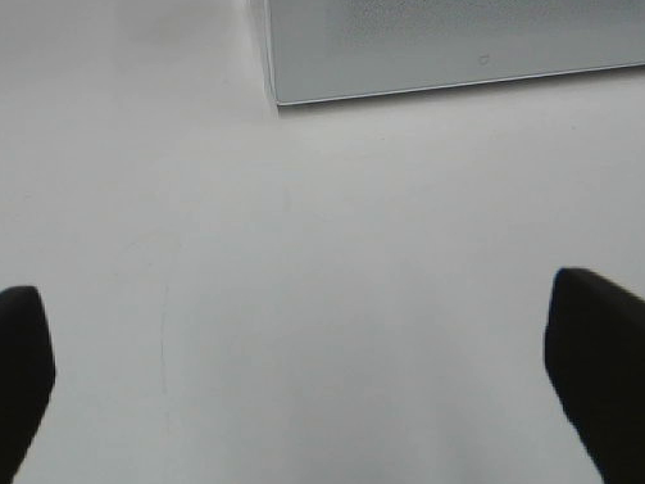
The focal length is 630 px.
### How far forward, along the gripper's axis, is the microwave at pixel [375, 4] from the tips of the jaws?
38.9 cm

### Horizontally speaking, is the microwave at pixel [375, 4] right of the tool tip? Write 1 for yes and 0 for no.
1

